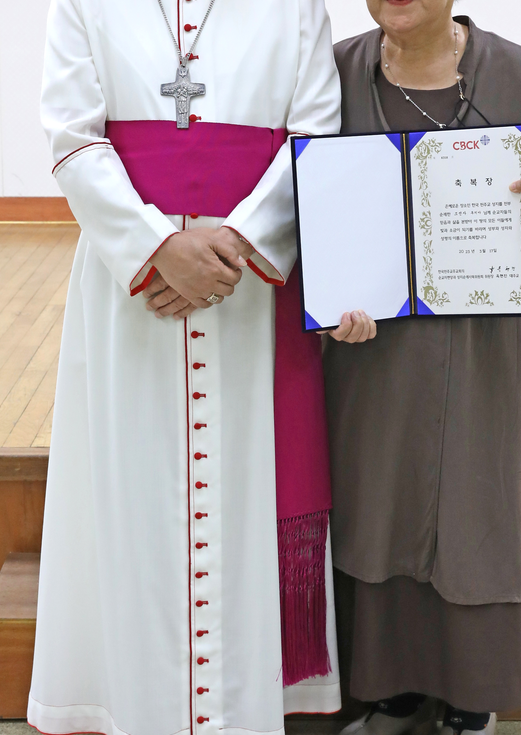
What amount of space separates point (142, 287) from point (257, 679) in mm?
712

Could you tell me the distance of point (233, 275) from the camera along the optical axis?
6.14ft

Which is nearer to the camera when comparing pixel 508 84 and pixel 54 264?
pixel 508 84

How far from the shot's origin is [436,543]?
204 centimetres

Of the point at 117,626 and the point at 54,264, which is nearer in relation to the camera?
the point at 117,626

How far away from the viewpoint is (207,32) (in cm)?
194

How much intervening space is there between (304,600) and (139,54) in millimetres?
987

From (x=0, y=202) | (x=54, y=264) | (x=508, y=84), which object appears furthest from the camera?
(x=0, y=202)

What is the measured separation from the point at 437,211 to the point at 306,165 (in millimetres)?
222

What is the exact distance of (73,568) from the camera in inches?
84.5

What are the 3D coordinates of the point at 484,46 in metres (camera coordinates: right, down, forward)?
(0.37, -0.53, 1.92)

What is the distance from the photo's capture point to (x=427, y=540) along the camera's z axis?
2044 mm

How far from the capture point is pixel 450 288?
1.89 m

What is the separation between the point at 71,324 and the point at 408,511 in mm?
659

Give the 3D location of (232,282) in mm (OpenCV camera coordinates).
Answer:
(-44, -136, 1879)

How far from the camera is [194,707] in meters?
2.12

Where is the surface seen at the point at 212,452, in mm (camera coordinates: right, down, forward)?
(-80, 141, 2021)

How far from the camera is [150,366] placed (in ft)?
6.50

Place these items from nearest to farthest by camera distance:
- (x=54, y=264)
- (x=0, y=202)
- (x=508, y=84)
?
1. (x=508, y=84)
2. (x=54, y=264)
3. (x=0, y=202)

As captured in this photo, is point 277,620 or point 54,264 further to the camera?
point 54,264

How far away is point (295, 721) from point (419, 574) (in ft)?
1.69

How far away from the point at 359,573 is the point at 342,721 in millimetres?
432

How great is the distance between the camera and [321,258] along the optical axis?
6.07ft
